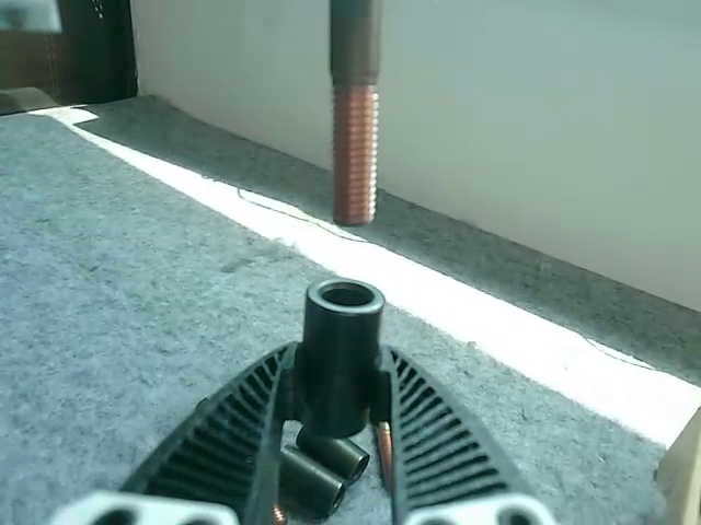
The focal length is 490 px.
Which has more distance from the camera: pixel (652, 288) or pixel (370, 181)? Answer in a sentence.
Measured from the camera, the farther of pixel (370, 181) and pixel (652, 288) is pixel (652, 288).

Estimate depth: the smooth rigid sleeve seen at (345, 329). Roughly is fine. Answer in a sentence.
In camera coordinates, the smooth rigid sleeve seen at (345, 329) has a depth of 112 millimeters.

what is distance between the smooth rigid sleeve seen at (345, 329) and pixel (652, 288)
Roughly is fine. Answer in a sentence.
The Euclidean distance from the smooth rigid sleeve seen at (345, 329) to pixel (652, 288) measures 413 millimeters.

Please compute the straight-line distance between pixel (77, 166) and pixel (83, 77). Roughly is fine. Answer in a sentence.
Measured point to point, pixel (77, 166) and pixel (83, 77) are 260 millimeters apart.

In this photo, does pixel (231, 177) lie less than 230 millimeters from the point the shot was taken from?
no

